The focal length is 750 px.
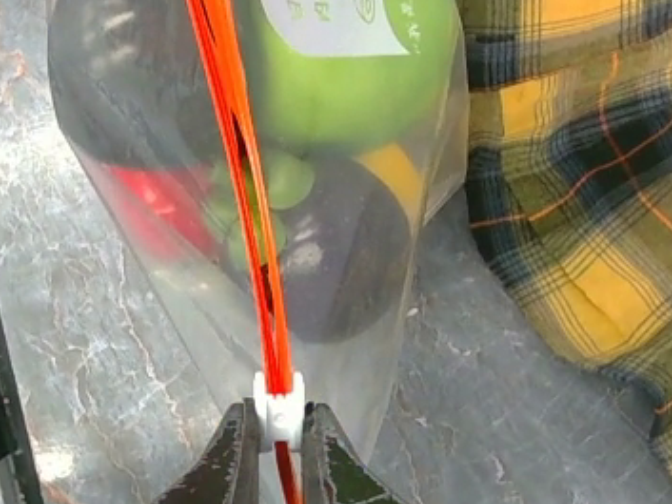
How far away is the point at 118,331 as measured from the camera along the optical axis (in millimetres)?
366

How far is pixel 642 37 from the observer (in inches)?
13.12

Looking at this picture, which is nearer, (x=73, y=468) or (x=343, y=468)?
(x=343, y=468)

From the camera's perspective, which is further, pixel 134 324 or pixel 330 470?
pixel 134 324

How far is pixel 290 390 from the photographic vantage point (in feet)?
0.439

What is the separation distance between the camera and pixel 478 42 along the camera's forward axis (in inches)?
14.61

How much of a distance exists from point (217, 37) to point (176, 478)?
11.05 inches

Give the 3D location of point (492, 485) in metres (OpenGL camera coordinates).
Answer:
(0.076, -0.114, -0.355)

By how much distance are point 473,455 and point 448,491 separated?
2.1 centimetres

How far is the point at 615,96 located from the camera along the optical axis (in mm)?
309

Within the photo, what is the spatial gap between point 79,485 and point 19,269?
0.376 ft

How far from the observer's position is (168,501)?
0.296 ft

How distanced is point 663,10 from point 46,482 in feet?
1.188

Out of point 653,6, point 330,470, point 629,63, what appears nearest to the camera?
point 330,470

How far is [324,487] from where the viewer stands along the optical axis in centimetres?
9.7

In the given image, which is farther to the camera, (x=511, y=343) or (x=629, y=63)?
(x=511, y=343)

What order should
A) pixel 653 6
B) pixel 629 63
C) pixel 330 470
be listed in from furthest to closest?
pixel 653 6 > pixel 629 63 > pixel 330 470

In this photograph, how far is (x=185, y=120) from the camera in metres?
0.209

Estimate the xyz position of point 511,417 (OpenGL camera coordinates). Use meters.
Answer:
(0.084, -0.080, -0.358)

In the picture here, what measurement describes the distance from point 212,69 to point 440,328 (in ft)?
0.833

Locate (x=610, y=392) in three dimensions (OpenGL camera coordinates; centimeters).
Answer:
(13.1, -6.8, -35.8)

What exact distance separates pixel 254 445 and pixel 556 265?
274mm

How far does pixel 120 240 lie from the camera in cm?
37.1
